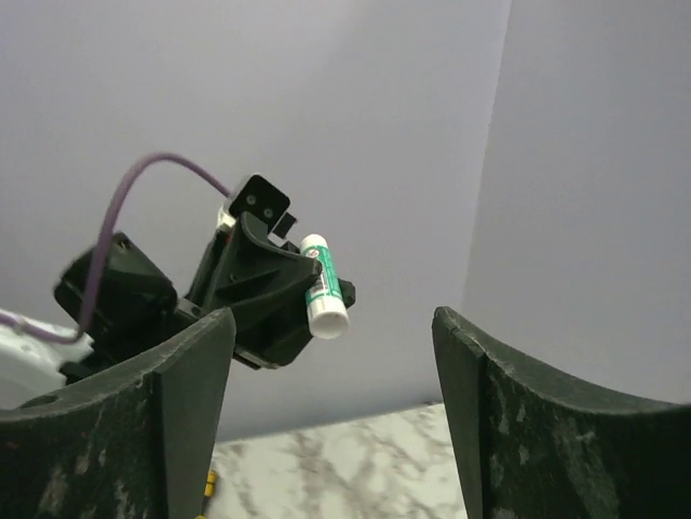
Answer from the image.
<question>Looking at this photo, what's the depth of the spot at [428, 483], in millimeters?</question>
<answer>756</answer>
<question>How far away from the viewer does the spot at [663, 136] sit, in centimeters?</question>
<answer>55.0</answer>
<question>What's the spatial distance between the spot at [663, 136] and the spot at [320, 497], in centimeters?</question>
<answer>74.3</answer>
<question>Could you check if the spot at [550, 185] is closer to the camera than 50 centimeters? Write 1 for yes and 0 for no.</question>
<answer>0</answer>
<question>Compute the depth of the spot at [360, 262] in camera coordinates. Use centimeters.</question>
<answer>84.0</answer>
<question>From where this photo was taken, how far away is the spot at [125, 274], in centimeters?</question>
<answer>30.8</answer>
